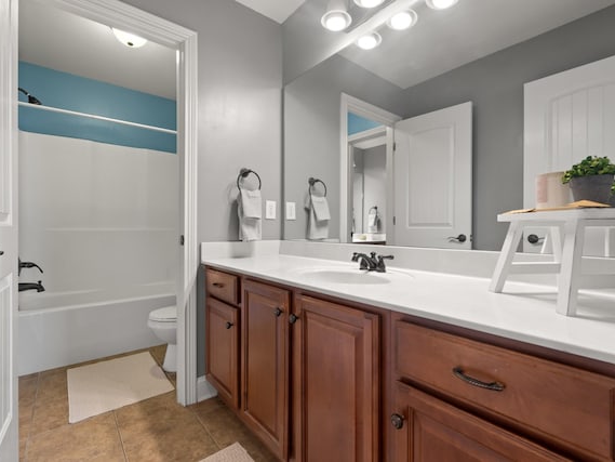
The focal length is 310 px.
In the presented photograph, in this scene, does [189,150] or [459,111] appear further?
[189,150]

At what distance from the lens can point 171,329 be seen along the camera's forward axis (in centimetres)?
206

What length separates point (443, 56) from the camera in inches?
51.1

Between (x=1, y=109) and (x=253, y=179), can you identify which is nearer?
(x=1, y=109)

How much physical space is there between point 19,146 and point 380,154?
2.84 metres

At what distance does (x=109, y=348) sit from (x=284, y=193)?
1.80 meters

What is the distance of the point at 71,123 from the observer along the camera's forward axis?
2923mm

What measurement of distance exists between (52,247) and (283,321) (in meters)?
2.62

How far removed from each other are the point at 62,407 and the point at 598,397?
7.55ft

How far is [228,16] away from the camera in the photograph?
6.27 ft

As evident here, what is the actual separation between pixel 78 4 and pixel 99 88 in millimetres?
1918

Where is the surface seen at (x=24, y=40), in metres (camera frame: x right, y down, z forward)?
(-2.16, -1.45, 2.46)

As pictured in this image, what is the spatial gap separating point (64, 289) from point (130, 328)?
792 millimetres

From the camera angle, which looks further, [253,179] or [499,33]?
[253,179]

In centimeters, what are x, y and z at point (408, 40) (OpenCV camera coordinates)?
(48, -90, 144)

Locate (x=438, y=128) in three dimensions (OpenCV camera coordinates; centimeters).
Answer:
(57, -44, 130)

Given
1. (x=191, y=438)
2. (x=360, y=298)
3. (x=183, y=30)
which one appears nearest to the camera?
(x=360, y=298)

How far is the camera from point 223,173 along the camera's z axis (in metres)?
1.88

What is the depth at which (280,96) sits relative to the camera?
7.04 ft

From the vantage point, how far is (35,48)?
2.56m

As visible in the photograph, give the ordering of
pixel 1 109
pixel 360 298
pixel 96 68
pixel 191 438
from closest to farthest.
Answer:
1. pixel 360 298
2. pixel 1 109
3. pixel 191 438
4. pixel 96 68

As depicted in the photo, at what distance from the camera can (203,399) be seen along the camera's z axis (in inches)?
70.7

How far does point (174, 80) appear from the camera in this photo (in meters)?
3.12
